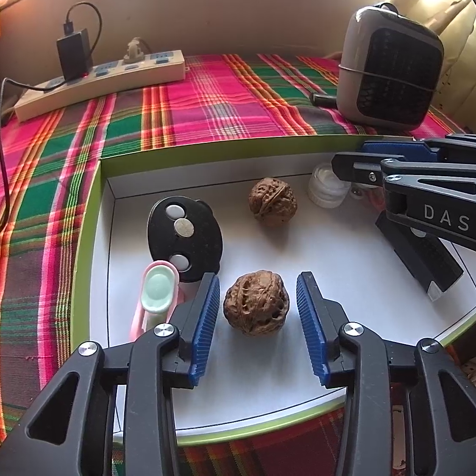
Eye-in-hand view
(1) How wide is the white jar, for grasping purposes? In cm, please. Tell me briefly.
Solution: About 2.8 cm.
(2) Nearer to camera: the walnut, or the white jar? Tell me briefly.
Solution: The walnut is nearer the lens.
